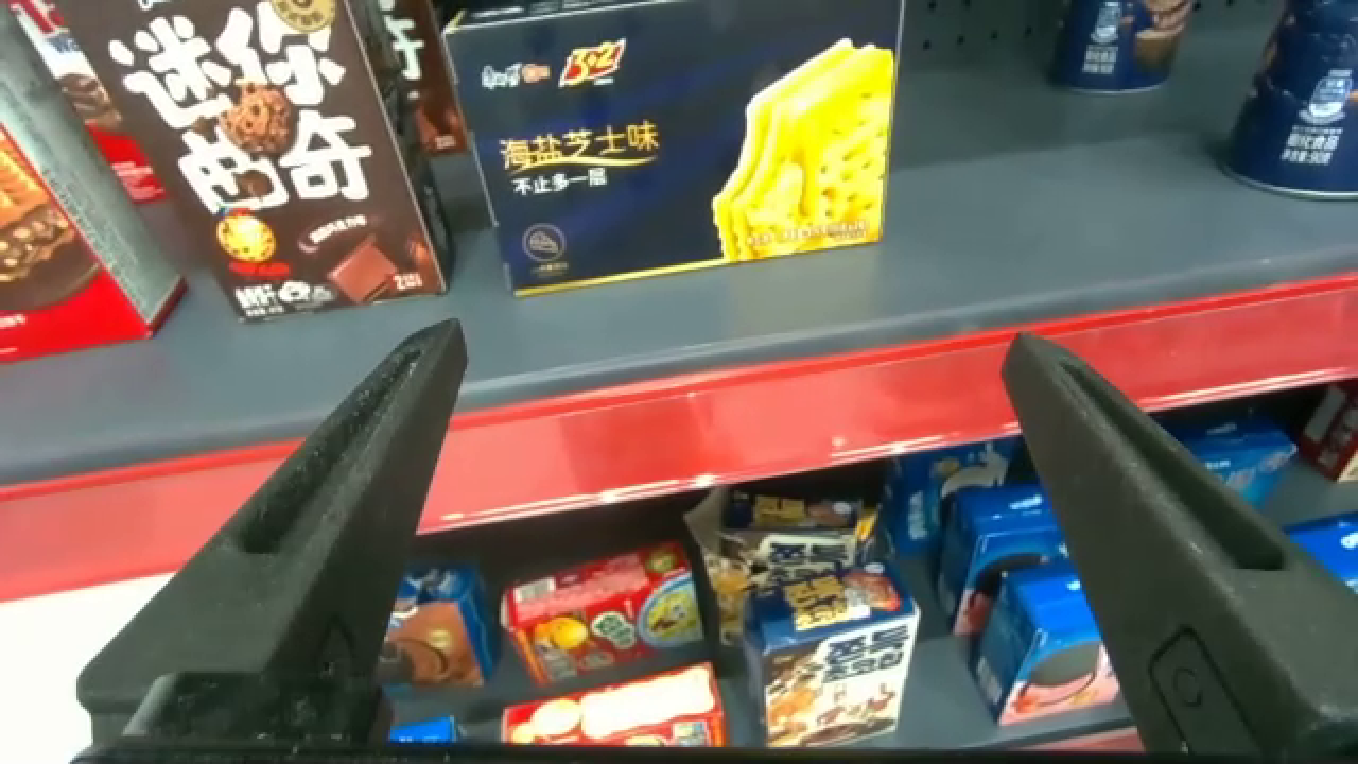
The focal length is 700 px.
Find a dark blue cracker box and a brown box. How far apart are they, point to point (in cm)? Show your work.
Dark blue cracker box: at (1040, 665), depth ≈ 52.6 cm
Brown box: at (257, 88), depth ≈ 23.0 cm
Offset in the image plane ≈ 52.2 cm
Depth offset = 52.6 - 23.0 = 29.6 cm
Straight-line distance = √(offset in the image plane² + depth offset²) = √(52.2² + 29.6²) = 60.0 cm
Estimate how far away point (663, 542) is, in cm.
62.0
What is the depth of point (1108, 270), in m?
0.272
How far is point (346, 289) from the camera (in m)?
0.287
